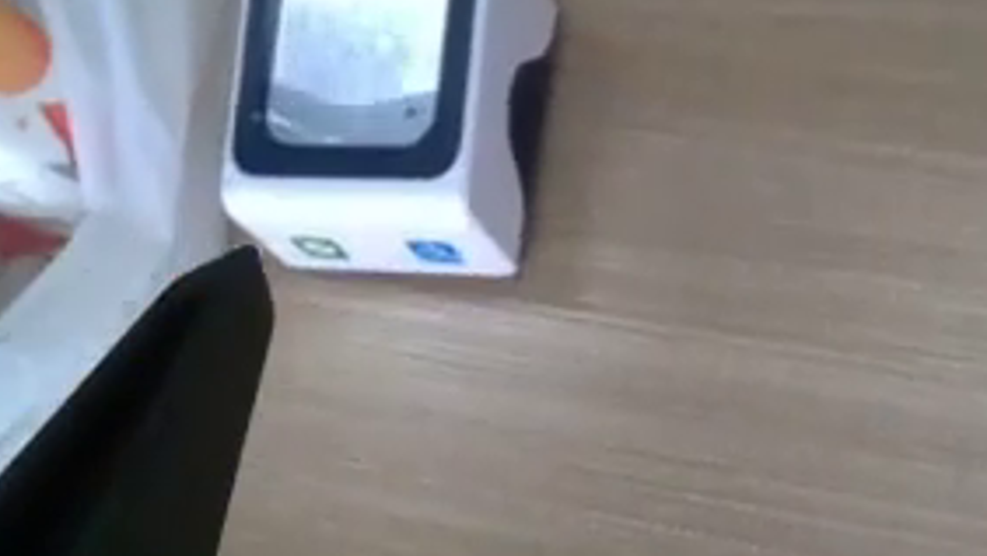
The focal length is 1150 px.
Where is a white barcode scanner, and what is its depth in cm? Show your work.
Pixel: (397, 43)
Edge pixels: (241, 72), (543, 106)
Size in pixels = √((543 - 241)² + (106 - 72)²) = 304 px
Physical size ≈ 10.6 cm
Depth = focal length · physical size / size in pixels = 1150 · 10.6 / 304 = 40.1 cm
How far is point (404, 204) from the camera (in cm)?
37.6
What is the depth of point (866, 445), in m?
0.374
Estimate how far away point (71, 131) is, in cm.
40.3
